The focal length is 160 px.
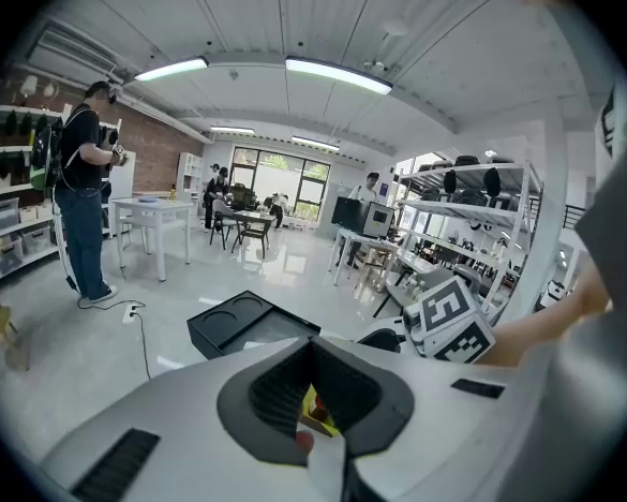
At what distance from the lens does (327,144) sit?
349.7 cm

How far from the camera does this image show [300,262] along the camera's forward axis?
2.951 metres

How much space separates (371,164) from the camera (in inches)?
185.32

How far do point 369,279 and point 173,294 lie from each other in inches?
112.39

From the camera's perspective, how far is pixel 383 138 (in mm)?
3075

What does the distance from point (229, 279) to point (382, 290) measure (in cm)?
222.8

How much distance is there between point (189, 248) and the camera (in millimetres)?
1817

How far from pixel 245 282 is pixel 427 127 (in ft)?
12.234

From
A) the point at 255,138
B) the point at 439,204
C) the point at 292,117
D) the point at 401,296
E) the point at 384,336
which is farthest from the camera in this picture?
the point at 255,138

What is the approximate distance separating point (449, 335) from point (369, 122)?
3.722m

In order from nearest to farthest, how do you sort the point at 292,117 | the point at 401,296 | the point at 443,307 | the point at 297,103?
the point at 443,307, the point at 401,296, the point at 297,103, the point at 292,117

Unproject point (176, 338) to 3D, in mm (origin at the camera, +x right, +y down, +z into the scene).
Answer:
(-1021, 650, 898)

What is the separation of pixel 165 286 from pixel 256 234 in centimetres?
156.0

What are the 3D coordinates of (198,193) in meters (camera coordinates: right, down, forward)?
(-3.666, -1.842, 4.386)

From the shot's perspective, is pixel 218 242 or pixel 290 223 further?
pixel 290 223

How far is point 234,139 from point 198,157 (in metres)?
1.372

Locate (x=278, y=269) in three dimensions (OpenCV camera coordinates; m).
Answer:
(-0.544, 0.289, 2.439)

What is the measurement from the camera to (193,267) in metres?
1.831

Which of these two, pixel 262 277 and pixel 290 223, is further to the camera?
pixel 290 223

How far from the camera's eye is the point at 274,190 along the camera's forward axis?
191.72 inches

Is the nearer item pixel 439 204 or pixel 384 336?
pixel 384 336

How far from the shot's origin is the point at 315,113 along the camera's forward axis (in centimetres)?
268.3

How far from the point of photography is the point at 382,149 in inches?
134.57
